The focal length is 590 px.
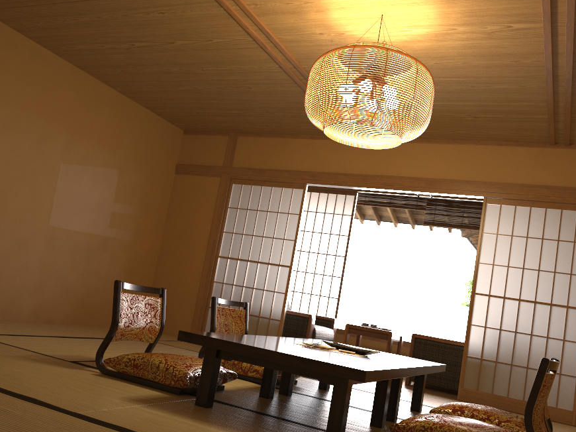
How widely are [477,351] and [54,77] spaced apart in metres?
6.18

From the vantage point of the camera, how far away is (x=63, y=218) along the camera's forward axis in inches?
228

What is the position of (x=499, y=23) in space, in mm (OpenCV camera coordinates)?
(1306, -1187, 3651)

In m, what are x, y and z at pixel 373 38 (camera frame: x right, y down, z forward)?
(0.60, -1.24, 4.13)

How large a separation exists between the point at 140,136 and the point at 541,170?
167 inches

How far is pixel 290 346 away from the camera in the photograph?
10.7 feet

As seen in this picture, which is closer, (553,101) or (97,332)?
(553,101)

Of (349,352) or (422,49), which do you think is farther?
(422,49)

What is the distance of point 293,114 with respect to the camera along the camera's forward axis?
6.03 m

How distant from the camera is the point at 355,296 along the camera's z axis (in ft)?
46.3

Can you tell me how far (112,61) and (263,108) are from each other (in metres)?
1.52

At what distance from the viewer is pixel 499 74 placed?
4334 millimetres

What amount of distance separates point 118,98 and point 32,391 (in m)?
4.30

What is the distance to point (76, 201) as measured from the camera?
19.4ft

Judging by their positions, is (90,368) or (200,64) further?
(200,64)

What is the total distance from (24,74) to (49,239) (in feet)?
5.07

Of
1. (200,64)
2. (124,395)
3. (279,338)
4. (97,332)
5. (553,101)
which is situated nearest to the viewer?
(124,395)

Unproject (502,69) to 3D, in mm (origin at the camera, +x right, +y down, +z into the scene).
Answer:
(1547, -1051, 4252)

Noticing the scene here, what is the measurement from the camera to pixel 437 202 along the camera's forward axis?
25.1ft

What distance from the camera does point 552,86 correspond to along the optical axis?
432cm

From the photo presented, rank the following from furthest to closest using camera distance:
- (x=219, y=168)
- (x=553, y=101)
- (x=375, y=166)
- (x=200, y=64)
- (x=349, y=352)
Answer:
(x=219, y=168)
(x=375, y=166)
(x=200, y=64)
(x=553, y=101)
(x=349, y=352)

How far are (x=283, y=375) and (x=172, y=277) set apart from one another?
3462 mm

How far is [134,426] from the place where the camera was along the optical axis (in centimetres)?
230
